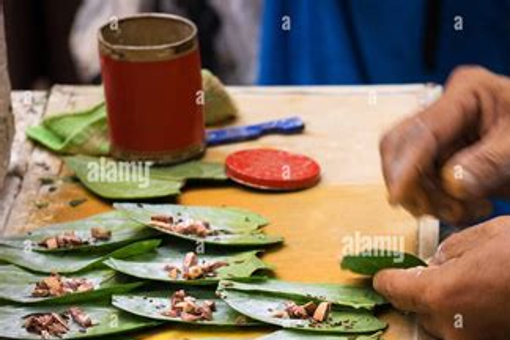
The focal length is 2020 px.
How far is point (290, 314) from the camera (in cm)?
132.2
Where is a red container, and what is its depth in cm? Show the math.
Pixel: (153, 88)
Opposite edges: (142, 14), (162, 162)
Size in the image = √((162 − 142)² + (162 − 14)²) = 149 px
Real size ≈ 11.1 cm
Depth = focal length × real size / size in the image = 2020 × 11.1 / 149 = 150.5 cm
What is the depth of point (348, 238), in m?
1.421
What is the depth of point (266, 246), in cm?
140.8
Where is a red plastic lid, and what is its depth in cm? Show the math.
Pixel: (273, 169)
Opposite edges: (225, 164), (320, 173)
Size in the image = √((320 − 225)² + (173 − 164)²) = 95 px
Real size ≈ 7.0 cm
Depth = focal length × real size / size in the image = 2020 × 7.0 / 95 = 148.8 cm
